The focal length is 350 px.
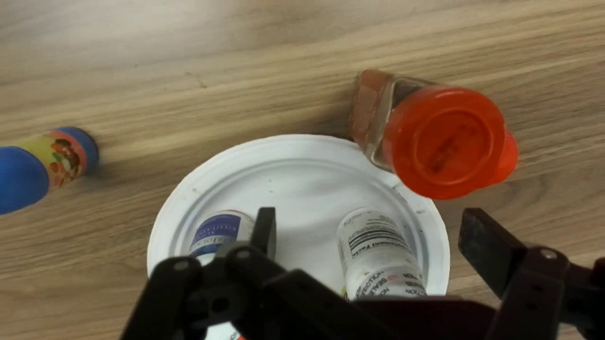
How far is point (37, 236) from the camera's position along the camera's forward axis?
0.841ft

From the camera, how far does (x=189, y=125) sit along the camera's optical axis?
0.763 feet

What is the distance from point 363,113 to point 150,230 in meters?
0.180

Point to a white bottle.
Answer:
[378,245]

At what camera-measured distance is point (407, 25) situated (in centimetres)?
21.6

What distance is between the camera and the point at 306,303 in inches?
3.36

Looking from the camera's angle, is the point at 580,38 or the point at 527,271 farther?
the point at 580,38

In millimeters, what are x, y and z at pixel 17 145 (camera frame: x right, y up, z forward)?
(-153, 14, 185)

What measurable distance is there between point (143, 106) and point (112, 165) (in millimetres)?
49

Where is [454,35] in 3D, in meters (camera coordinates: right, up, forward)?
(0.095, 0.086, 0.219)

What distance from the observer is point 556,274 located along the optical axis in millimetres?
103

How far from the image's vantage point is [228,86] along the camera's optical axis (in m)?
0.225

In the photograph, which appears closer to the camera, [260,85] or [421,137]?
[421,137]

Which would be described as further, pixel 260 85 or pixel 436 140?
pixel 260 85

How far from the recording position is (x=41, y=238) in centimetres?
25.7

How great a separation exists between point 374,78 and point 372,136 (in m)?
0.041

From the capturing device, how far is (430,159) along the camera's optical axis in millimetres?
132

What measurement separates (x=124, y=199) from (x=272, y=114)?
0.124 m
